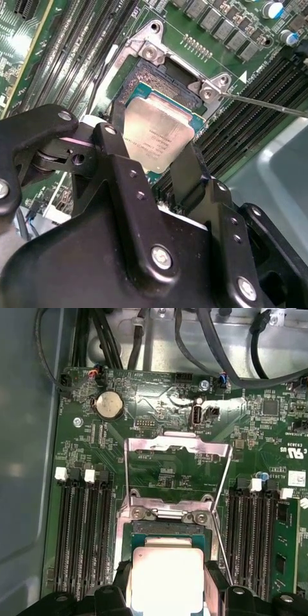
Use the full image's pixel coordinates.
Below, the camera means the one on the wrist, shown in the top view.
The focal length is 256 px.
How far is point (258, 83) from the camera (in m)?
0.161
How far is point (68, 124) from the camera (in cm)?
10.2
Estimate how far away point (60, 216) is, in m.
0.172
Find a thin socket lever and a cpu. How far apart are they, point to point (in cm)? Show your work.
Thin socket lever: at (275, 106), depth: about 12.4 cm
Cpu: at (163, 131), depth: about 14.6 cm
Difference in the image plane: about 5.4 cm
Depth difference = 14.6 - 12.4 = 2.2 cm
Straight-line distance = sqrt(difference in the image plane^2 + depth difference^2) = sqrt(5.4^2 + 2.2^2) = 5.8 cm
